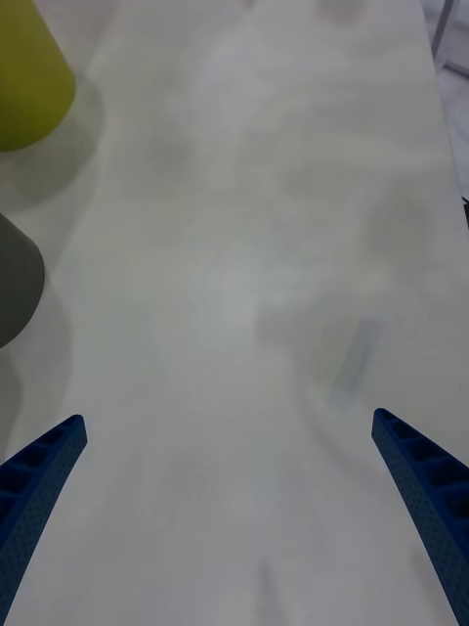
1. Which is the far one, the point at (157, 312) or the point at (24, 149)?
The point at (24, 149).
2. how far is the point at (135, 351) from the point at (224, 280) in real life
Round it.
Approximately 11 cm.
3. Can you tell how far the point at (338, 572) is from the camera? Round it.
Approximately 28 cm.
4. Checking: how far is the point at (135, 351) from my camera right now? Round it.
Approximately 37 cm.
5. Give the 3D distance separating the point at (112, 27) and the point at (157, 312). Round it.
Approximately 42 cm.
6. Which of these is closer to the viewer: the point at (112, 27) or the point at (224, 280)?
The point at (224, 280).
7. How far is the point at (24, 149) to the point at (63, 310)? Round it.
Approximately 24 cm.
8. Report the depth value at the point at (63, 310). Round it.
Approximately 40 cm.
